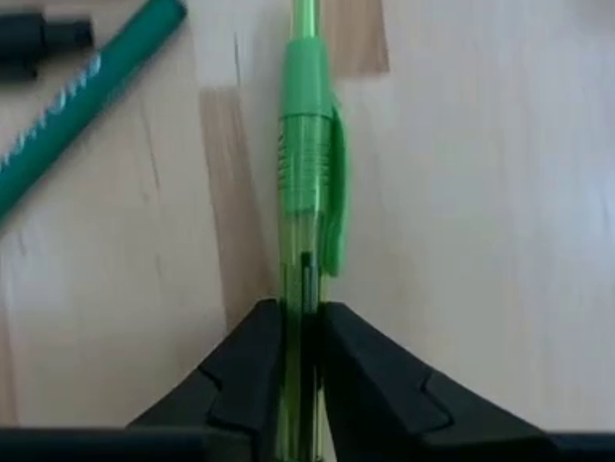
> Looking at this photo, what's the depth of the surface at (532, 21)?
~94 millimetres
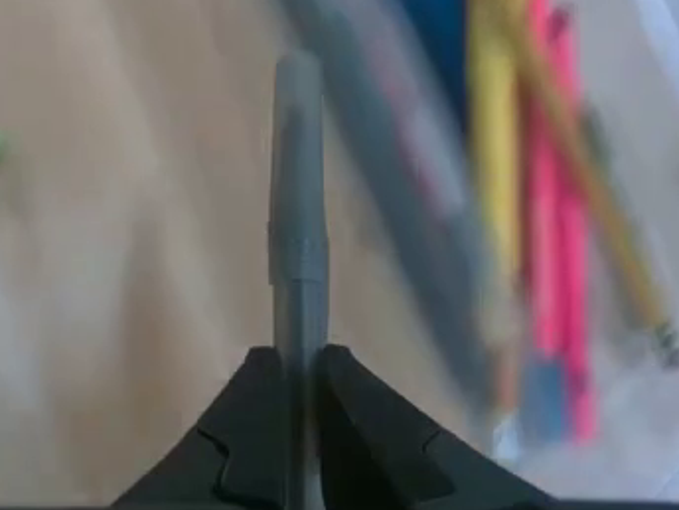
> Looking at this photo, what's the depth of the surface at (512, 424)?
~195 millimetres
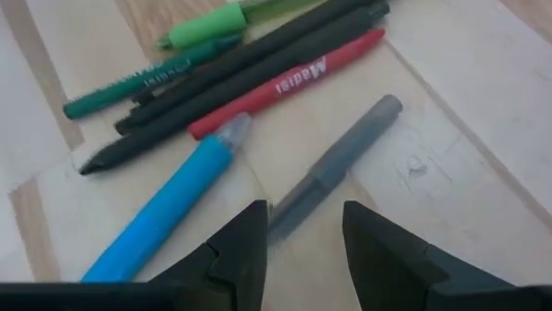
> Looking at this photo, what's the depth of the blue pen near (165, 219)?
~126 millimetres
